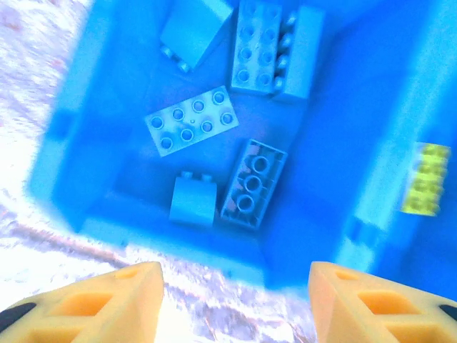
Depth-wise, along the approach, the light blue brick at [259, 168] lies in front of the fingers by 13 cm.
Lining the jaws up with the blue lego at [259, 17] requires a translation of 2 cm right and 9 cm up.
To bring the tool in line with the light blue brick at [259, 168], nudge it right.
Measured from the camera, the blue lego at [259, 17] is 21 cm away.
